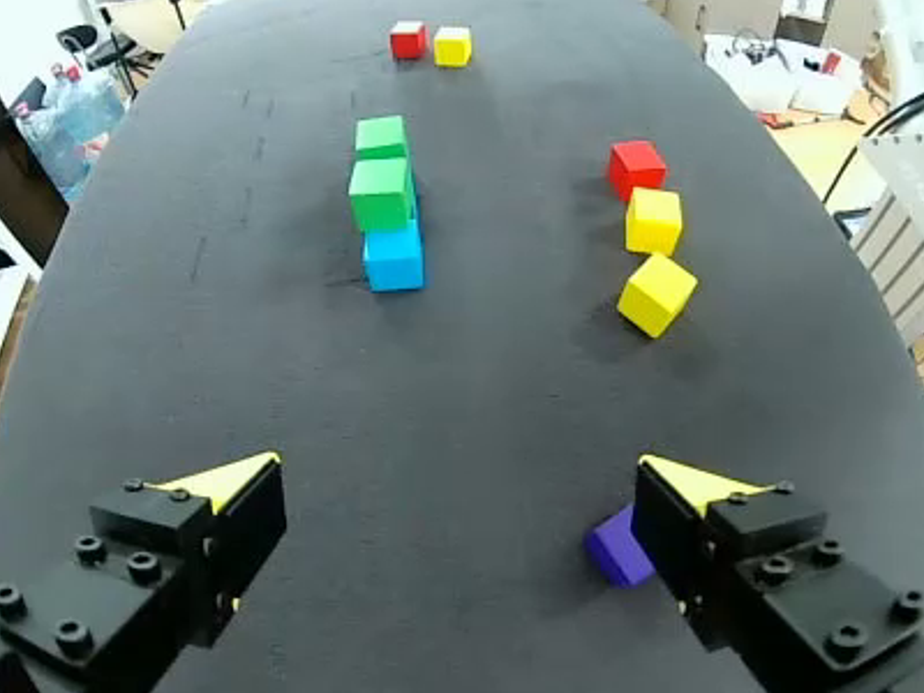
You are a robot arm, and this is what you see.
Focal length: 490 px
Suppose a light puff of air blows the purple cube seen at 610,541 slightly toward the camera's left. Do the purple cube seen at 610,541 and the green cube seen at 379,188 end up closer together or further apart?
closer together
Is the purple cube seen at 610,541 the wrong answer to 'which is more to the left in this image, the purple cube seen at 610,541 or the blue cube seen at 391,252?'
yes
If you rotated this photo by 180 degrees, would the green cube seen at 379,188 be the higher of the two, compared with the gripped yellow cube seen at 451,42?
yes
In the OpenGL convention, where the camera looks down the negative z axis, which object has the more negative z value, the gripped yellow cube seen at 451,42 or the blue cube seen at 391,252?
the gripped yellow cube
